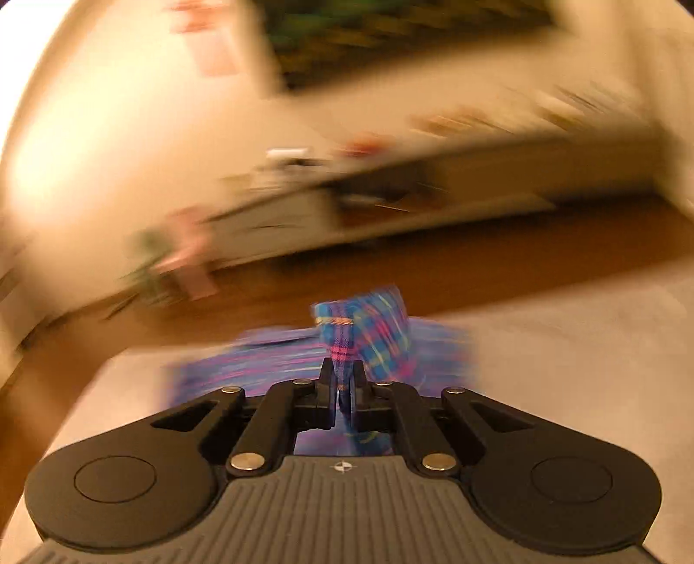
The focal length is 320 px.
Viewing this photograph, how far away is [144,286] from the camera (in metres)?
2.026

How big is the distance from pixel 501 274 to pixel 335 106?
3.616 feet

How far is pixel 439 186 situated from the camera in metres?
1.178

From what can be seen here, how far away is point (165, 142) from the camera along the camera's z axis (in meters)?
1.652

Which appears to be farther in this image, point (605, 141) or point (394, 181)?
point (394, 181)

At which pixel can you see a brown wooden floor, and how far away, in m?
(434,265), 1.318 m

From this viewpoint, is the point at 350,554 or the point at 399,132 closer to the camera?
the point at 350,554

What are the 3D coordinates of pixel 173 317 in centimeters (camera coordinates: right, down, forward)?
(-112.5, 15.4, 185.4)

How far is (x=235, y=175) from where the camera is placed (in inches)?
67.87

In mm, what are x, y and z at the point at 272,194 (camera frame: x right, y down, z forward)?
(-340, -440, 1359)

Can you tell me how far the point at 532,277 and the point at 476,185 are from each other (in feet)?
1.349

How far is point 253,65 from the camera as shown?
133.7 cm

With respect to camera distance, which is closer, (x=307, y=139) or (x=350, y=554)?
(x=350, y=554)

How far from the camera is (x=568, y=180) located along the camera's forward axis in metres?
1.027

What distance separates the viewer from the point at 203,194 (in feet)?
6.003

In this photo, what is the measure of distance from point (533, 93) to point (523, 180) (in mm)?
568

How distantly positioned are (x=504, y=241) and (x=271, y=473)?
1.421 meters

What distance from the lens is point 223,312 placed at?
1.646m
